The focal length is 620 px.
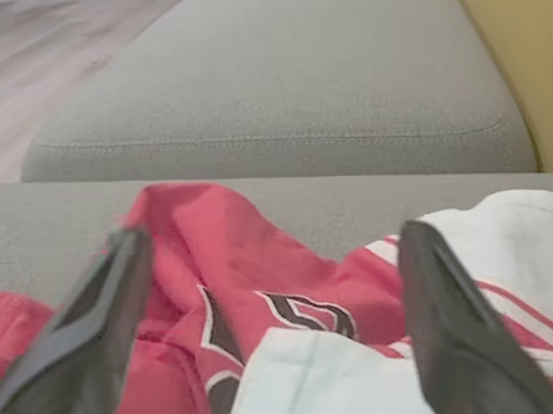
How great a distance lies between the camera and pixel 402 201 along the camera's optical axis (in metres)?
0.406

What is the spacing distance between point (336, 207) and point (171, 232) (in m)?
0.140

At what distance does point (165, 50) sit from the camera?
83.7 centimetres

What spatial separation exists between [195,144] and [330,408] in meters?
0.474

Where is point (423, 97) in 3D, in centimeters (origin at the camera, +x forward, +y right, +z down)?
(63.4, 15.2, -11.3)

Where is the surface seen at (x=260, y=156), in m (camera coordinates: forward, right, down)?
(0.620, -0.017, -0.051)

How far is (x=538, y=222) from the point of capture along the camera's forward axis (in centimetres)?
31.5

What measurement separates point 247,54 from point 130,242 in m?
0.683

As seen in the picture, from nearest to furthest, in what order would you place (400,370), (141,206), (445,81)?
1. (400,370)
2. (141,206)
3. (445,81)

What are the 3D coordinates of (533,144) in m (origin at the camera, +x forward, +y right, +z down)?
(0.652, 0.272, -0.067)

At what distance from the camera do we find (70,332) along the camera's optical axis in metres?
0.084

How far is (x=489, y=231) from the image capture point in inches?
12.04

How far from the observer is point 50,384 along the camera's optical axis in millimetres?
75

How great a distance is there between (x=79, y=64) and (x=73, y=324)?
7.465ft

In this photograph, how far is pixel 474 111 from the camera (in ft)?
2.048

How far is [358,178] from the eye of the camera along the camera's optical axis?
1.490 ft

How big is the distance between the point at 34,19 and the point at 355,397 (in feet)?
10.664

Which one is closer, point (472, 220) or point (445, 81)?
point (472, 220)

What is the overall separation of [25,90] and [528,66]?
67.51 inches

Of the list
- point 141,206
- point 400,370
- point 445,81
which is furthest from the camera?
point 445,81

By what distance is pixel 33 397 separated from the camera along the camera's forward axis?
0.073 metres
